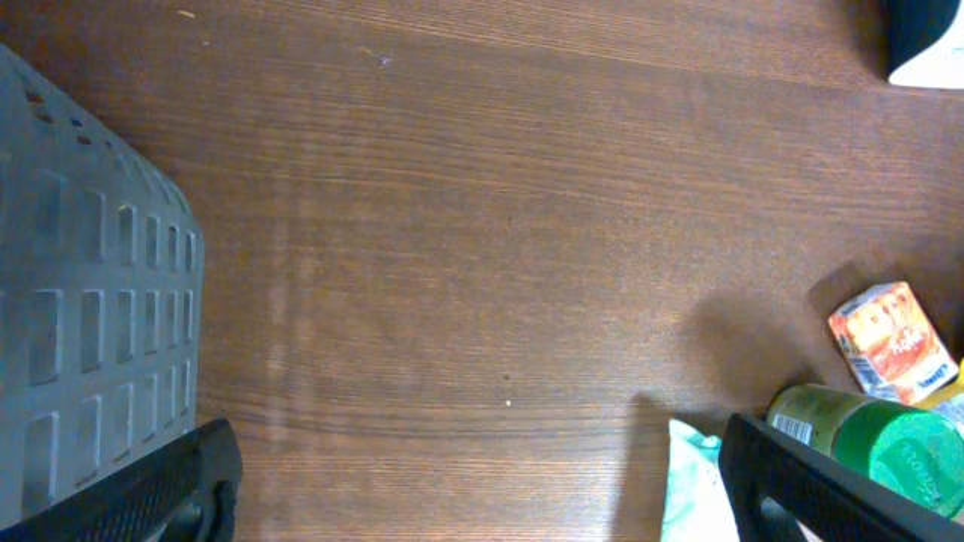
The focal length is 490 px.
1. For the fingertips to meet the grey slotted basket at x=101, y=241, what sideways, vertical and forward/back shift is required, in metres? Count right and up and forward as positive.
[-0.142, 0.003, 0.096]
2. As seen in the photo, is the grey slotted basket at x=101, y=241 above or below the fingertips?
above
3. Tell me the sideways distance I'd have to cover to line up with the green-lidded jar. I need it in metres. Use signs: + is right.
0.229
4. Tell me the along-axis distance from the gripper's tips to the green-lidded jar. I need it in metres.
0.129
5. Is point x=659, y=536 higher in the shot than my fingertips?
no
